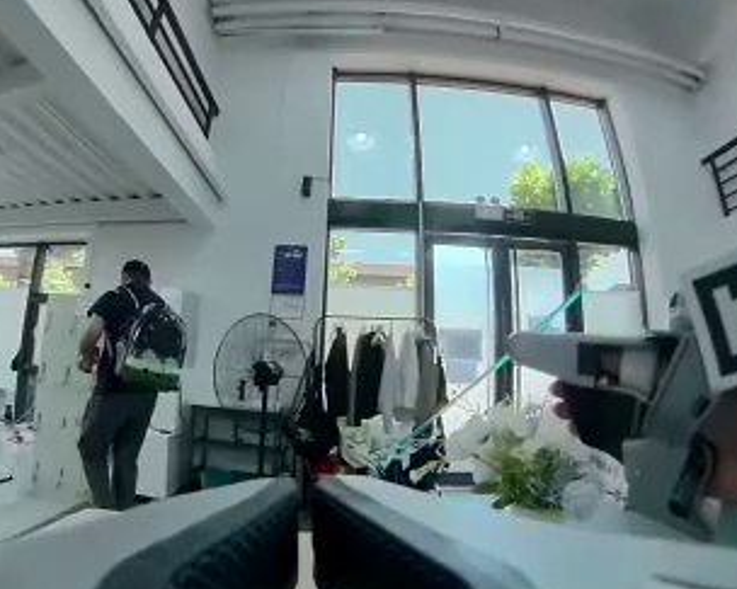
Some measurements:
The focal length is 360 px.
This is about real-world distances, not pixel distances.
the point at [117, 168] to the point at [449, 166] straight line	3.2 m
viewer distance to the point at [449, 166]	3.7 m
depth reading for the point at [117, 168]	2.5 m
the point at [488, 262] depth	3.6 m
